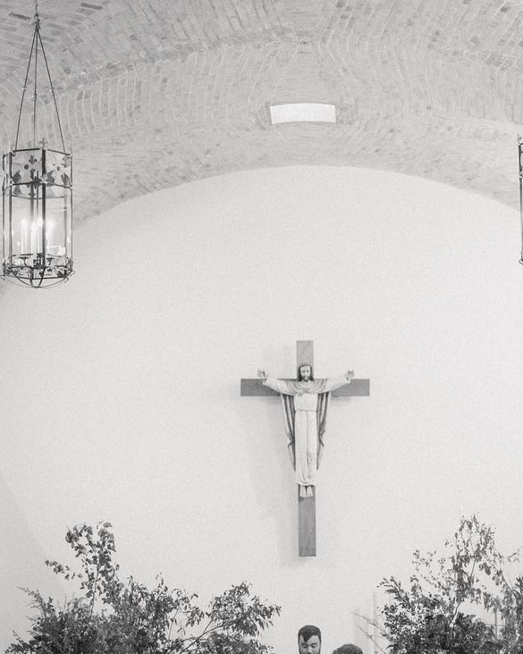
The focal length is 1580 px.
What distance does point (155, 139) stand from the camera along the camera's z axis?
563 inches

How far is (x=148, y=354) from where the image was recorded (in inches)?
605

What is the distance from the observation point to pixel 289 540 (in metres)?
15.0

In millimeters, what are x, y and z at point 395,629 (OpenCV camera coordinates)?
(799, 1801, 9304)

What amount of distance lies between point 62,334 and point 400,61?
15.1ft

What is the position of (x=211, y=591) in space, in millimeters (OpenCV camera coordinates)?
(-480, 2531, 14979)

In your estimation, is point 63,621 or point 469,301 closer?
point 63,621

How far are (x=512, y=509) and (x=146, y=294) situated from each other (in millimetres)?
4115

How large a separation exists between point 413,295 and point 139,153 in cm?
299

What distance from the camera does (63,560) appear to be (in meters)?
15.1

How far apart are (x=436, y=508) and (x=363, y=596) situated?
110 centimetres

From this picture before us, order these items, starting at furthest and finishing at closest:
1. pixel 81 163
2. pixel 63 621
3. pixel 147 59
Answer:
pixel 81 163, pixel 147 59, pixel 63 621

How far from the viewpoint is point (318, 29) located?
39.6ft

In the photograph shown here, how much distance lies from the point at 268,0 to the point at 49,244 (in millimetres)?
2485

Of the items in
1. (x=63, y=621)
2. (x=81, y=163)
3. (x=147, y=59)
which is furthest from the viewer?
(x=81, y=163)

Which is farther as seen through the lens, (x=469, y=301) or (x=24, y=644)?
(x=469, y=301)

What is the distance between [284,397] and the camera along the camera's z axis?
15073 millimetres

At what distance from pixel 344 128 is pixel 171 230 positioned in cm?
214

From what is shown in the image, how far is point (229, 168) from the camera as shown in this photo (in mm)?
15508

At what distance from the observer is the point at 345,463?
15.1 meters

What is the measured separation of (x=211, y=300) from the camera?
50.8ft

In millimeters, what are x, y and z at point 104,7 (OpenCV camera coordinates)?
(-1108, -2247, 11324)

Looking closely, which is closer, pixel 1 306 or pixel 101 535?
pixel 101 535
